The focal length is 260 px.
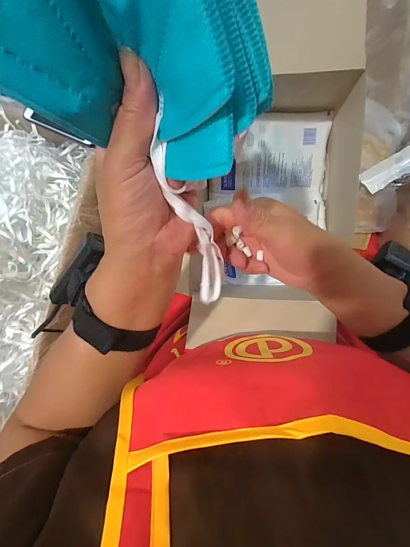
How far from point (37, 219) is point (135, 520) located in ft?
1.658

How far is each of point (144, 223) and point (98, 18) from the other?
10.1 cm

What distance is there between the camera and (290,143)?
398 millimetres

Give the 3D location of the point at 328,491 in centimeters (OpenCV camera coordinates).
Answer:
(7.0, 12.2, 15.0)

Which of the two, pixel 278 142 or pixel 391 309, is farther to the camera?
pixel 278 142

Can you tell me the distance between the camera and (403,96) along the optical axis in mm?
444

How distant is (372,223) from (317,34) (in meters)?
0.292

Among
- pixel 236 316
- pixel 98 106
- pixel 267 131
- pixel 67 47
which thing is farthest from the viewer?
pixel 267 131

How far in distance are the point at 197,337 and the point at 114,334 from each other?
148mm

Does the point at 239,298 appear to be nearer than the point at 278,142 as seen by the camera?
Yes

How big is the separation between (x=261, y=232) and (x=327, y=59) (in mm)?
224

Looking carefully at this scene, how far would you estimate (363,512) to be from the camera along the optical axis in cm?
14.1

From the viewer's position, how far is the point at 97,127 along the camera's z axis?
0.494ft

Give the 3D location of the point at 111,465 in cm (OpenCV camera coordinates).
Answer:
(-5.5, 11.4, 16.2)

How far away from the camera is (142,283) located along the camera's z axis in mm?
195

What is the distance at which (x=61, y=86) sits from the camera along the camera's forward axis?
128 mm

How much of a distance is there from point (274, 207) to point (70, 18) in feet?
0.555

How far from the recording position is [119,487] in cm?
15.0

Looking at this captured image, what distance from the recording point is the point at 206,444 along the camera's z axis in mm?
153

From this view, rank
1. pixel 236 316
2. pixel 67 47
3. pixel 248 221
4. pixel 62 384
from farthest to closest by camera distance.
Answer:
pixel 236 316
pixel 62 384
pixel 248 221
pixel 67 47

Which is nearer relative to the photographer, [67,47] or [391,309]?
[67,47]

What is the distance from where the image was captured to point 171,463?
158mm

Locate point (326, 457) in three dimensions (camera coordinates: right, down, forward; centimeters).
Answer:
(7.5, 11.3, 16.4)
